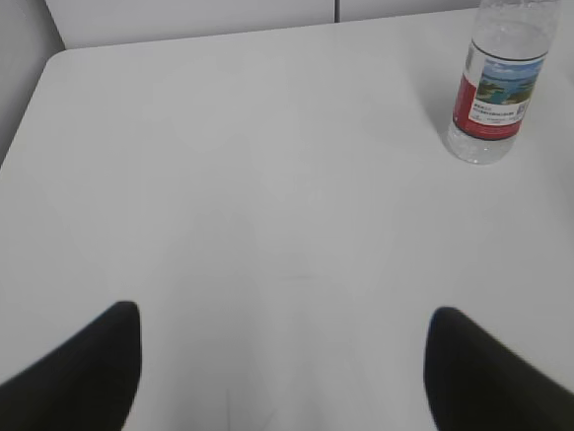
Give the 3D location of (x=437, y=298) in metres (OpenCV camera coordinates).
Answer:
(0.119, 0.065, 0.391)

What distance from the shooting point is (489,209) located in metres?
0.446

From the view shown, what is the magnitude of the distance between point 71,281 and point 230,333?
0.153 metres

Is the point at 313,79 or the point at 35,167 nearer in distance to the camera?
the point at 35,167

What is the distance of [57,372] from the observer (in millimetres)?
84

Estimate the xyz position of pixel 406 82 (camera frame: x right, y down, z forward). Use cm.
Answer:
(14.4, -16.0, 58.1)

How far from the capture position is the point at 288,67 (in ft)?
2.027

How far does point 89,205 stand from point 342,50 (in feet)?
1.226

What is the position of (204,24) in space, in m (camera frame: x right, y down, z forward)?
(-0.119, -0.276, 0.691)

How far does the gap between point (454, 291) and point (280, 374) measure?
0.153 m

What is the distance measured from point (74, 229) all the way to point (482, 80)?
0.392 metres

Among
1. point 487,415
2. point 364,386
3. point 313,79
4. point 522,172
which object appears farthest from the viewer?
point 313,79

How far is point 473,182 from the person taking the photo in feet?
1.537

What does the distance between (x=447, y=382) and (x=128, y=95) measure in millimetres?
586

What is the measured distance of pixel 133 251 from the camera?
1.444 feet

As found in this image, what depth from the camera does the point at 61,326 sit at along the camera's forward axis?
1.292 ft

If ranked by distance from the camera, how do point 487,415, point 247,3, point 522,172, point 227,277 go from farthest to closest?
point 247,3 > point 522,172 > point 227,277 > point 487,415

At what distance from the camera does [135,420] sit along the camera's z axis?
0.095 meters

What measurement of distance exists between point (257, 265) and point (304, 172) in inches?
4.75

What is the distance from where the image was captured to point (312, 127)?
21.14 inches

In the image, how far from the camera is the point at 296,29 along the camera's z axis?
679 millimetres

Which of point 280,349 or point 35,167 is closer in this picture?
point 280,349

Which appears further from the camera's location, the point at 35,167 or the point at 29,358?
the point at 35,167
